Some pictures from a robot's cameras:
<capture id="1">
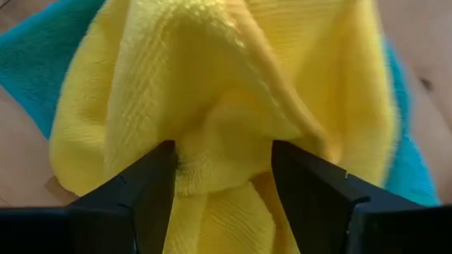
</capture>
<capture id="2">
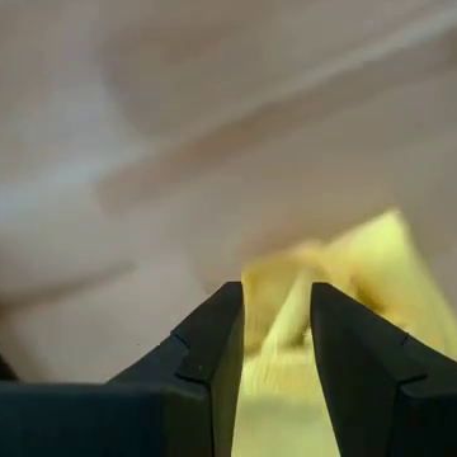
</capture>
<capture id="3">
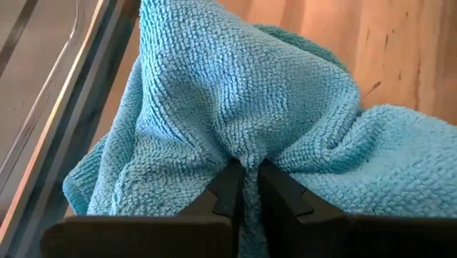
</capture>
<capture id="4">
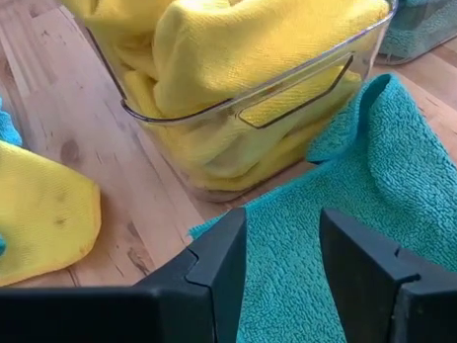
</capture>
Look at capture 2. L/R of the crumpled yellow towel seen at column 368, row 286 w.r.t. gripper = right
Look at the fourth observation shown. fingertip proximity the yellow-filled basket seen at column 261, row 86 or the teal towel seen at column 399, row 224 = the yellow-filled basket
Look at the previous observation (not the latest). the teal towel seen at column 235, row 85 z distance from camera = 0.095 m
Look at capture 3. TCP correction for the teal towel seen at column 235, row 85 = 0.008 m left and 0.041 m up
